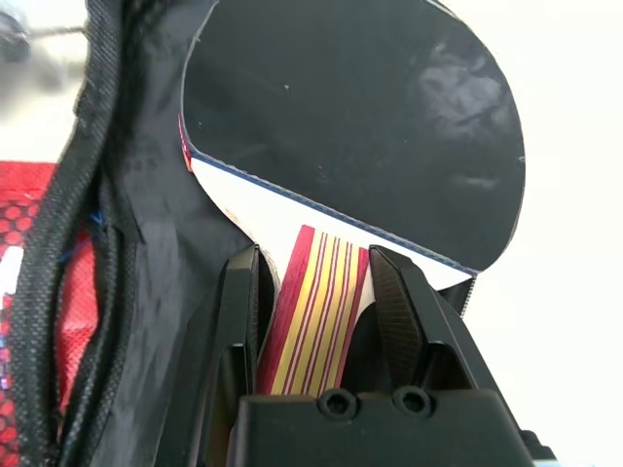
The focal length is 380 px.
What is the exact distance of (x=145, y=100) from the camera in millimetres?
145

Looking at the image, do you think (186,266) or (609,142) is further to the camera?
(609,142)

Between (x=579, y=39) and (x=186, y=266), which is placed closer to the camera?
(x=186, y=266)

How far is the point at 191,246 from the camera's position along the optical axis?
5.40 inches

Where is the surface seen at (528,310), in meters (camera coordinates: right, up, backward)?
(0.099, -0.035, -0.169)

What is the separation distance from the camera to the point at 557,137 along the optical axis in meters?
0.190

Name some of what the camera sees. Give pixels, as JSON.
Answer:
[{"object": "tan-and-red striped handle", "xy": [315, 321]}]

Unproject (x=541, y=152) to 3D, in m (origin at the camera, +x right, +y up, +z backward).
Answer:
(0.116, 0.040, -0.187)

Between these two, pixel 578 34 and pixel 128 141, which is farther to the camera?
pixel 578 34

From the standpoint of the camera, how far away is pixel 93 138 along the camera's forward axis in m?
0.129

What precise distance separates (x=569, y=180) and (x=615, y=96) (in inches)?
2.28

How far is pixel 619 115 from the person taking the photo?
0.199 metres

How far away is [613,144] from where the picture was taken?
19.6 centimetres

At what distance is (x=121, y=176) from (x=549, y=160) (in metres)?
0.194

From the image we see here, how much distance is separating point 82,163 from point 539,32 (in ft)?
0.731

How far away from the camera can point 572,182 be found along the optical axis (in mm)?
189

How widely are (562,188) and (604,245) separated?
1.36 inches

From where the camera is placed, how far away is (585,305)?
17.5 centimetres
